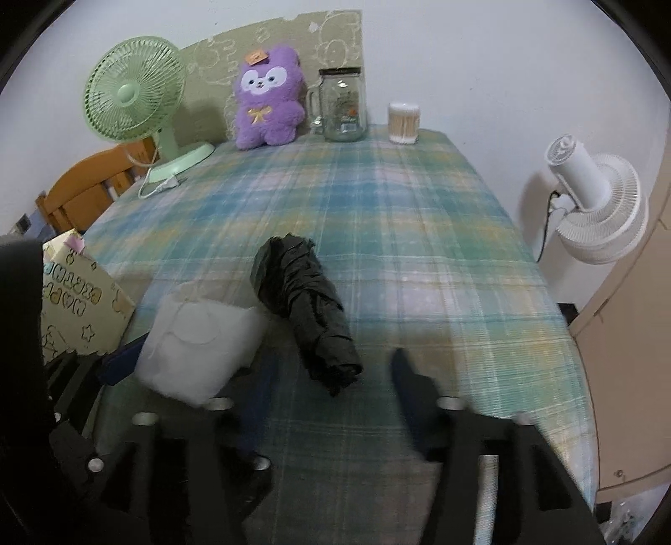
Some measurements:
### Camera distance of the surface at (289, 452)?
11.7cm

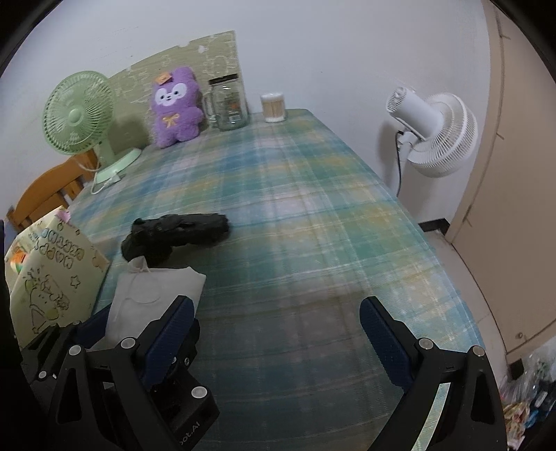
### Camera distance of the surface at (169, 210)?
26.1cm

